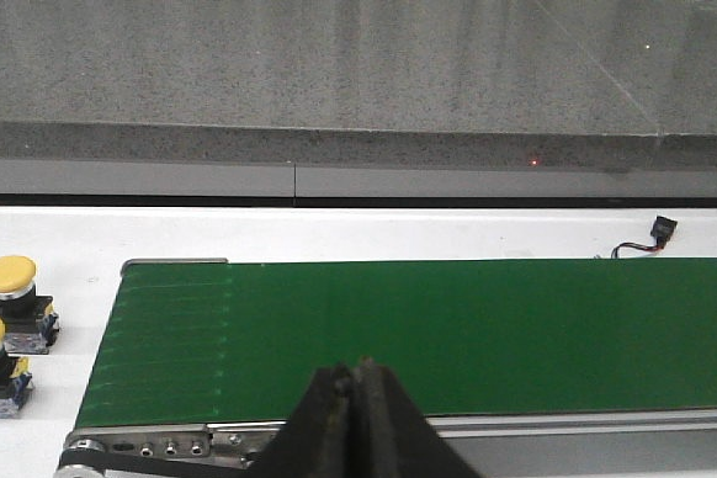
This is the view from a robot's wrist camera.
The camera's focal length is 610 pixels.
The side-to-side move that centers the gripper on the yellow button near (6,274) is 0.24 meters to the left.
To be level with the yellow button near (6,274), the gripper must still advance 0.32 meters.
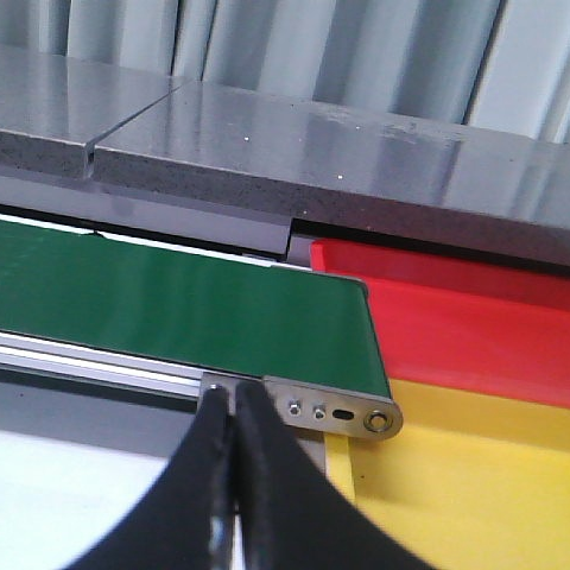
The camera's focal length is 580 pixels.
The side-to-side move that centers the gripper on the yellow tray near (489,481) is 0.16 meters to the right.
To be level with the yellow tray, the gripper must still advance 0.20 meters.
